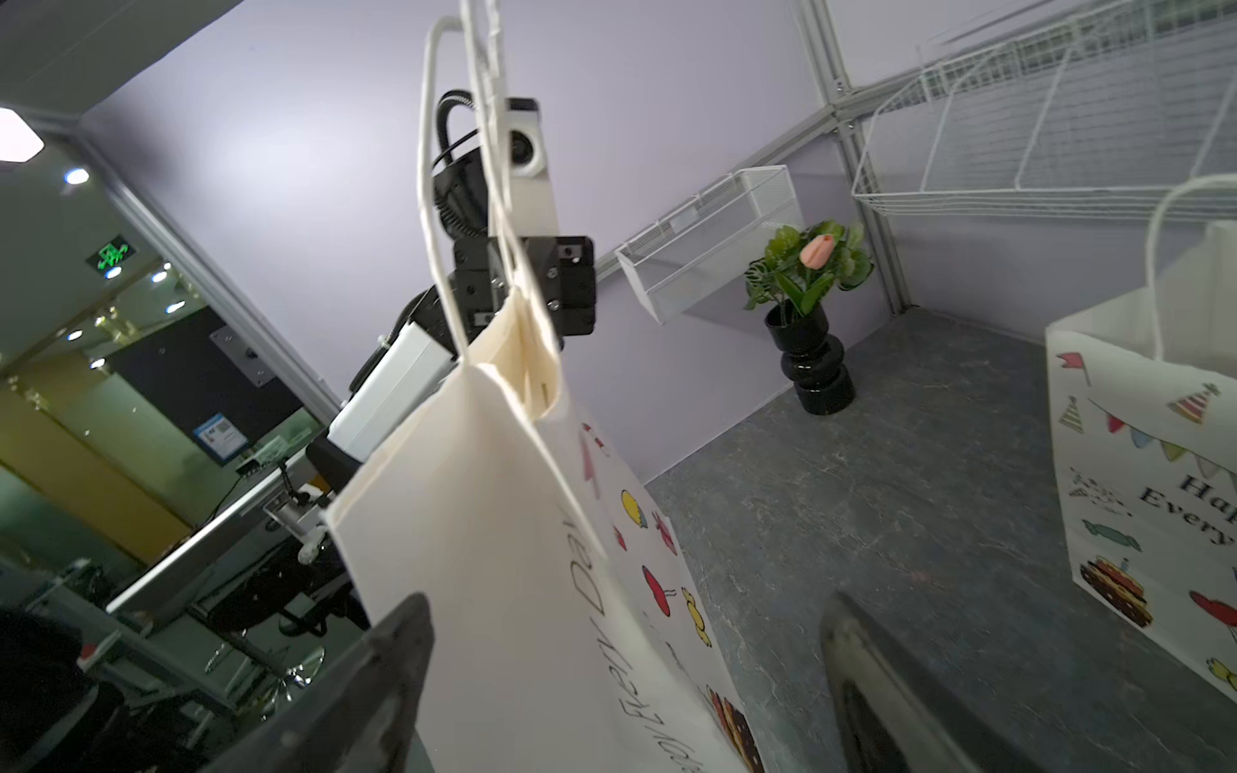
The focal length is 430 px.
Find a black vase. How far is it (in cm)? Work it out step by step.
Pixel: (814, 350)
Opposite edges: (795, 311), (832, 412)
Size in the image = √((832 − 795)² + (412 − 311)²) = 108 px
Actual size ≈ 18.4 cm
Distance = focal length × actual size ÷ size in the image = 430 × 18.4 ÷ 108 = 73.3 cm
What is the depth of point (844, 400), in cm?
73.7
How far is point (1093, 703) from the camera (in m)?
0.344
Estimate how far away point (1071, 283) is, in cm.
55.5
